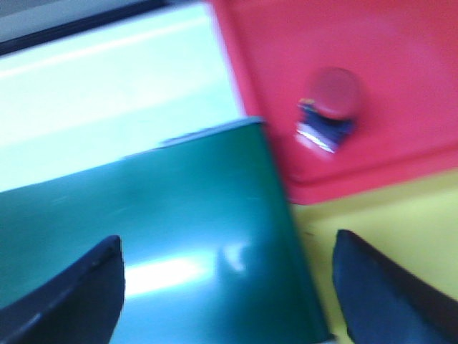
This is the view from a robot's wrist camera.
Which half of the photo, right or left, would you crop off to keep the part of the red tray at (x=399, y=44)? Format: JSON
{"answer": "left"}
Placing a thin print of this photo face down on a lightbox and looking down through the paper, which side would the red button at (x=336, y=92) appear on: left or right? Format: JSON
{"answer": "left"}
